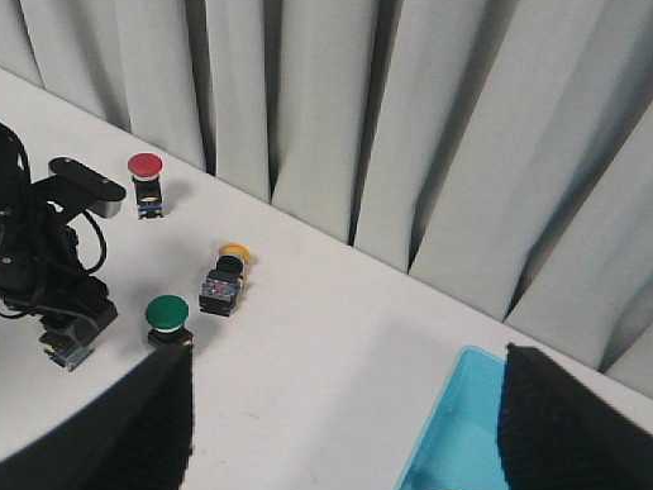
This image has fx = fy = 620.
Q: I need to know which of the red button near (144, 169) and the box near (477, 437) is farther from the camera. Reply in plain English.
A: Out of the red button near (144, 169) and the box near (477, 437), the one further from the camera is the red button.
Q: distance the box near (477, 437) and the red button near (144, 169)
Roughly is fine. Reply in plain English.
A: The estimated distance from the red button near (144, 169) to the box near (477, 437) is 46 cm.
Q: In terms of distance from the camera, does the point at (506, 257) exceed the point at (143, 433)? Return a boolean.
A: True
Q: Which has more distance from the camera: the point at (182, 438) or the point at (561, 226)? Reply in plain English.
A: Between the point at (182, 438) and the point at (561, 226), the one that lies farther from the camera is the point at (561, 226).
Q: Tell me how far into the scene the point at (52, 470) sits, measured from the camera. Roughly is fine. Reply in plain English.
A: The point at (52, 470) has a depth from the camera of 7 cm.
